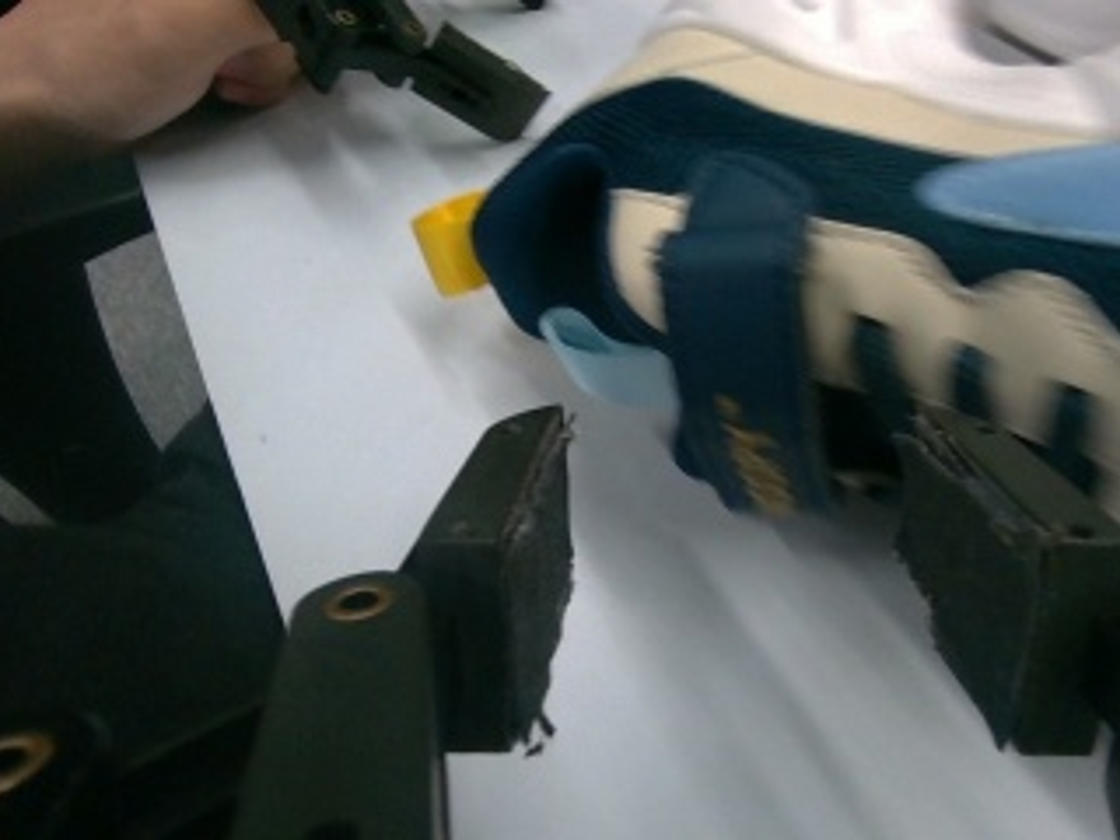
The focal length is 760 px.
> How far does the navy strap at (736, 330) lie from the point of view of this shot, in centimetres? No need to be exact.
13
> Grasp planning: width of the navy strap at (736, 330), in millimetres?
24
